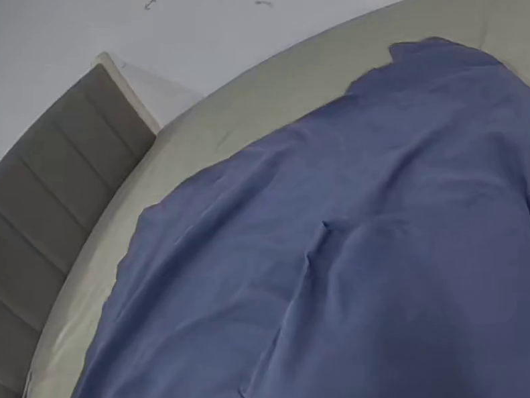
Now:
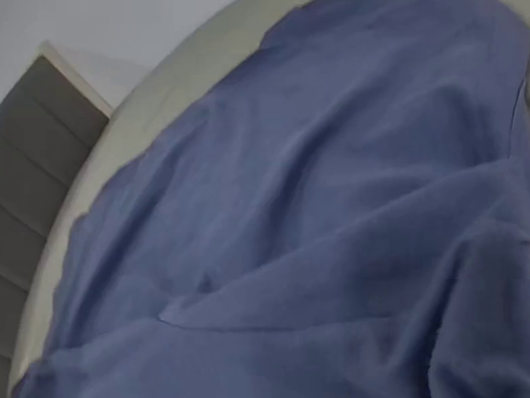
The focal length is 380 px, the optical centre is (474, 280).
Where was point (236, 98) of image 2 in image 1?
[330, 127]
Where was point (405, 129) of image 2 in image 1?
[469, 154]
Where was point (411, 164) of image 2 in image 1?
[474, 172]
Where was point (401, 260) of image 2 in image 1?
[472, 215]
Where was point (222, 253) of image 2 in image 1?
[338, 218]
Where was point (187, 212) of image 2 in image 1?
[295, 197]
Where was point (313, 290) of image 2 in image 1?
[418, 230]
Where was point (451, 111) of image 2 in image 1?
[497, 146]
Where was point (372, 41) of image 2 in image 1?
[439, 100]
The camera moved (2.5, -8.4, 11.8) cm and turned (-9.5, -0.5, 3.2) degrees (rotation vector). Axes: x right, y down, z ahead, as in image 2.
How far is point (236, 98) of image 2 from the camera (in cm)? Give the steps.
In image 1: (330, 127)
Lens distortion: too large to triangulate
Depth by eye ≈ 27.2 cm
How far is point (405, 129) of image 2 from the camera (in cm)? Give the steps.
In image 1: (469, 154)
Lens distortion: too large to triangulate
Depth by eye ≈ 17.9 cm
